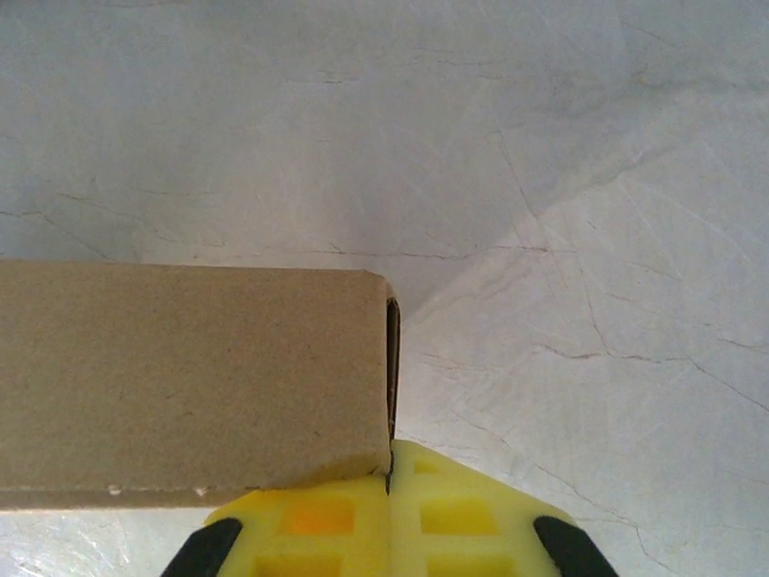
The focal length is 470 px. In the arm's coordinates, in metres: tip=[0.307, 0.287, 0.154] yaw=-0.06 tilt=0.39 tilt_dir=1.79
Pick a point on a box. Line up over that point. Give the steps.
Box: at (161, 385)
Going straight down, the gripper lands at: (417, 338)
Gap right in the picture ~ -0.040 m
Gap up in the picture ~ 0.019 m (measured in the arm's xy plane; from this camera angle, the point appears below the landing spot)
Picture right, in the arm's axes = (cos(yaw), sin(yaw)) = (cos(-0.06), sin(-0.06)) = (0.998, -0.060)
Picture up, in the arm's axes = (-sin(yaw), cos(yaw)) = (0.060, 0.998)
Move = gap right * picture right + gap up * picture up = -0.040 * (0.998, -0.060) + 0.019 * (0.060, 0.998) = (-0.039, 0.021) m
Target = tip + move = (0.307, 0.287) + (-0.039, 0.021) = (0.268, 0.308) m
Distance to move = sqrt((-0.039)**2 + 0.021**2) = 0.044 m
Lined up already (within 0.02 m)? 0.044 >= 0.02, so no
